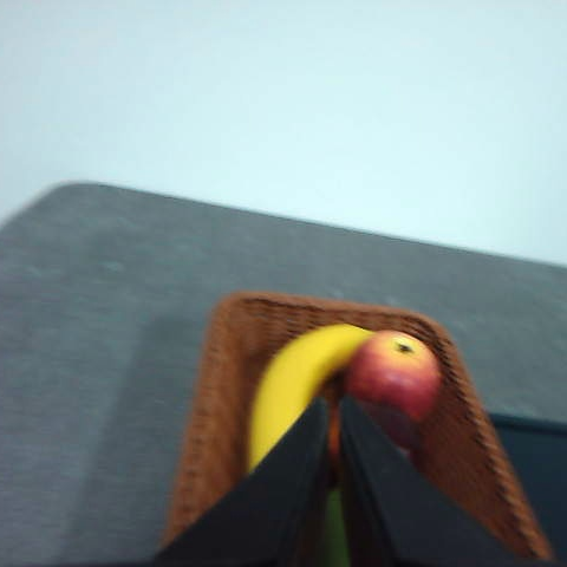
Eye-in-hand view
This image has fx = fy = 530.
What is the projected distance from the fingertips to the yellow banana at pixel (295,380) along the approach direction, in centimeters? 21.7
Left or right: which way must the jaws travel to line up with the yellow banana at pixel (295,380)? left
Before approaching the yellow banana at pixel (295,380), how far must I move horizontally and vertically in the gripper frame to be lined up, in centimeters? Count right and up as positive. -2.7, -12.1
